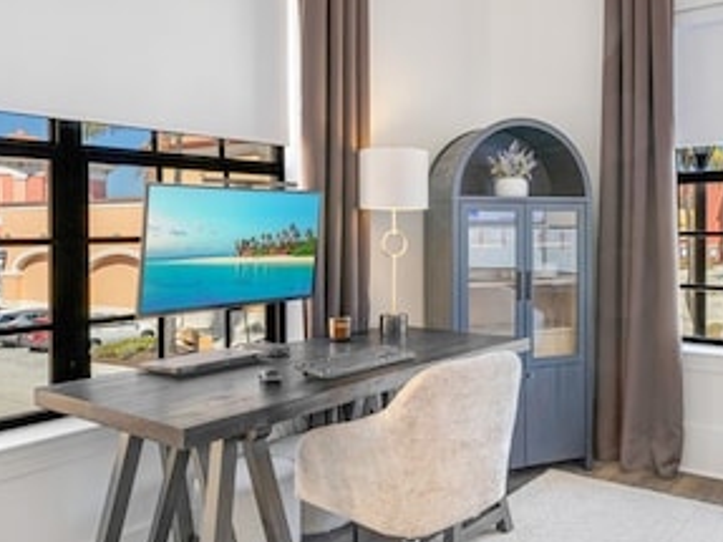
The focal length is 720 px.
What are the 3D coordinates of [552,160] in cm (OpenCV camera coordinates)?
(107, -62, 384)

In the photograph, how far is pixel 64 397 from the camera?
2.16 meters

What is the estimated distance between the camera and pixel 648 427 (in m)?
3.47

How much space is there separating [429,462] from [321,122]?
1573 millimetres

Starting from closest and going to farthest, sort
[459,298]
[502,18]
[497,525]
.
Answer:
1. [497,525]
2. [459,298]
3. [502,18]

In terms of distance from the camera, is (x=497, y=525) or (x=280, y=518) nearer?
(x=280, y=518)

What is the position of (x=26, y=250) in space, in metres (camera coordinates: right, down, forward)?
(-1.06, -0.07, 2.54)

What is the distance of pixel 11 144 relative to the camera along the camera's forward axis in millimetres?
2491

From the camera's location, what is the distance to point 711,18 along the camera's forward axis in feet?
10.9

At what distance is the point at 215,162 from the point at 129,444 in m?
1.19

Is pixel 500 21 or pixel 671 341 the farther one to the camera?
pixel 500 21

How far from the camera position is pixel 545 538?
2835 mm

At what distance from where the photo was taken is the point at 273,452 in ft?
8.93

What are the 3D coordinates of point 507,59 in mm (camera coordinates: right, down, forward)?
(883, -1262, 4135)

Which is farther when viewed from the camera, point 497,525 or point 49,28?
point 497,525

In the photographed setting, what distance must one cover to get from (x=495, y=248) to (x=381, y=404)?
99 centimetres

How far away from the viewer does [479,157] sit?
3859mm

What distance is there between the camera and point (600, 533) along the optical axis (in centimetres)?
284

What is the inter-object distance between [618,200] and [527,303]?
2.35 feet

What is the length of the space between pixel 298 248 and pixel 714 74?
229cm

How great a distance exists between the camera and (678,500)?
3117 mm

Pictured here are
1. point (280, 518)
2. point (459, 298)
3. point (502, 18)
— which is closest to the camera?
point (280, 518)

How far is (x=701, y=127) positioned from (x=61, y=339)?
9.81 ft
